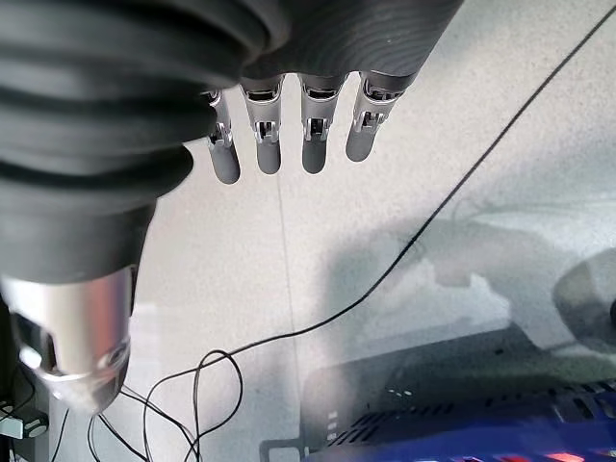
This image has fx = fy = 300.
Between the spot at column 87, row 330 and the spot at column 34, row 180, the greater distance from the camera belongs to the spot at column 87, row 330.
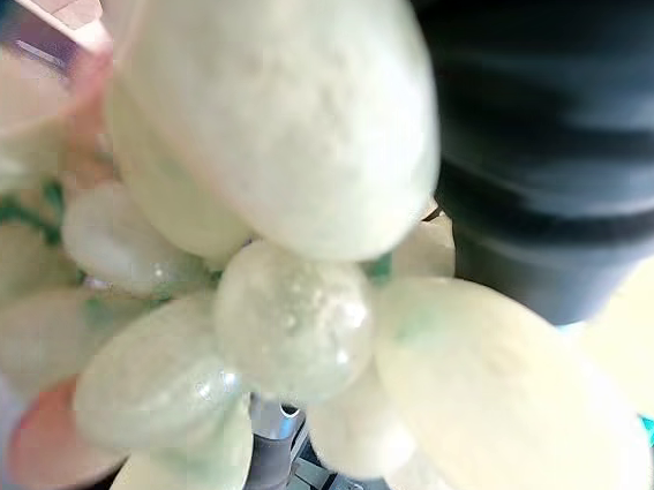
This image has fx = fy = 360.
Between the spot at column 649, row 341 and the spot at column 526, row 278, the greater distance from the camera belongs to the spot at column 649, row 341.
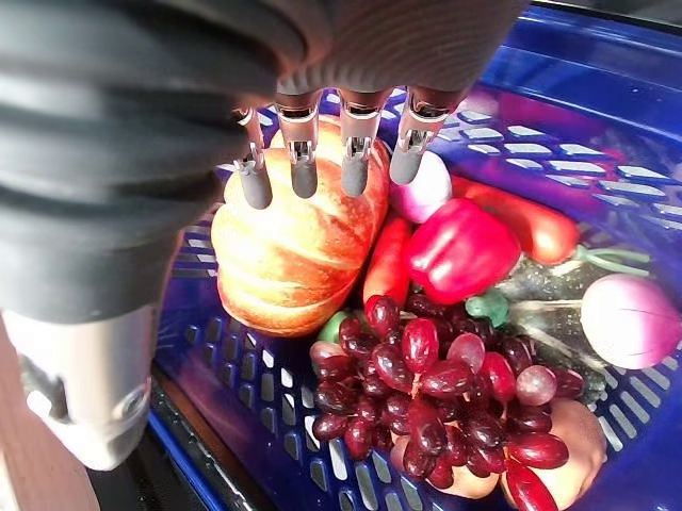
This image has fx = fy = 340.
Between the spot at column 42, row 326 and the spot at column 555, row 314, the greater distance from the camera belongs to the spot at column 555, row 314.
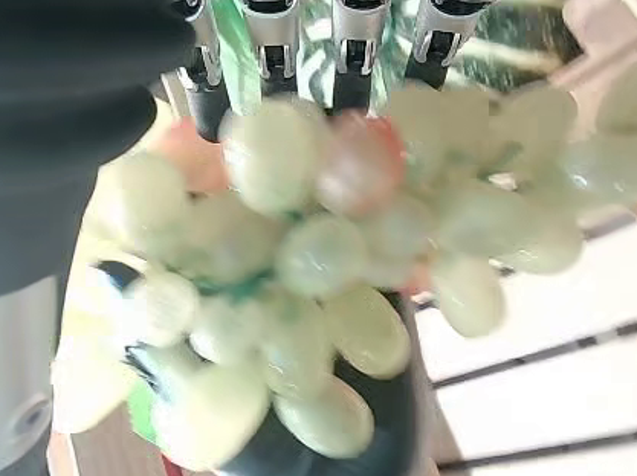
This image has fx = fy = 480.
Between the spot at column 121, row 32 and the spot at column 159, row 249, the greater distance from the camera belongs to the spot at column 159, row 249.
